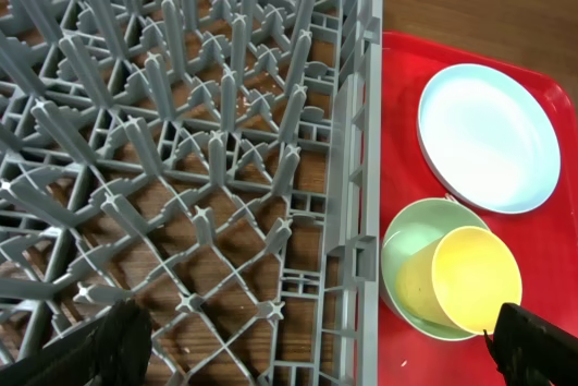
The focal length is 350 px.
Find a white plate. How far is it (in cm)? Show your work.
Location: (488, 140)
Opposite edges: (429, 82), (546, 199)
Size in the image = sqrt((546 - 429)^2 + (199 - 82)^2) = 165 px
True size: about 18.2 cm
Depth = focal length * true size / size in the image = 350 * 18.2 / 165 = 38.6 cm
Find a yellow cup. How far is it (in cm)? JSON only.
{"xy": [458, 278], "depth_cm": 30.9}
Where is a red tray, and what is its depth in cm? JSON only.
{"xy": [548, 234], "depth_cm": 39.5}
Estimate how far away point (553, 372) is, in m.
0.071
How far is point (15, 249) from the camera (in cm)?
24.5
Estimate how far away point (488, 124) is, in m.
0.418
